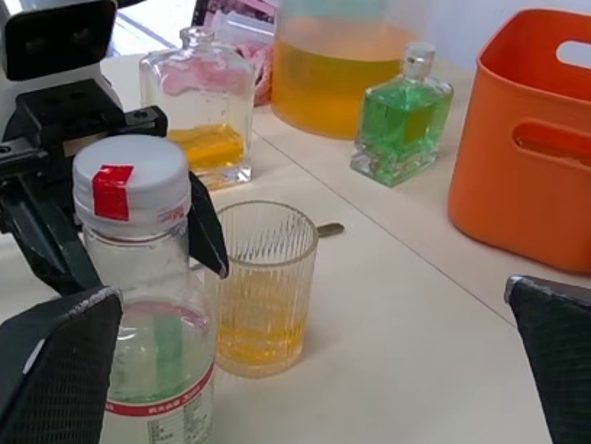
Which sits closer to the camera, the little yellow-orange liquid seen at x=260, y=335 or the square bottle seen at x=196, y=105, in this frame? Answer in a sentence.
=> The nearer one is the little yellow-orange liquid.
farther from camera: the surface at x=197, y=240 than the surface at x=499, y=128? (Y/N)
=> N
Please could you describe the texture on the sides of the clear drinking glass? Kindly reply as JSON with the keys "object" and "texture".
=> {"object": "clear drinking glass", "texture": "vertical ribs"}
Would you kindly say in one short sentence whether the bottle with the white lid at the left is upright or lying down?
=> The bottle with the white lid is standing upright.
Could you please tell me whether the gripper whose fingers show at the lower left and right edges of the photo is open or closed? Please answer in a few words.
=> It is open.
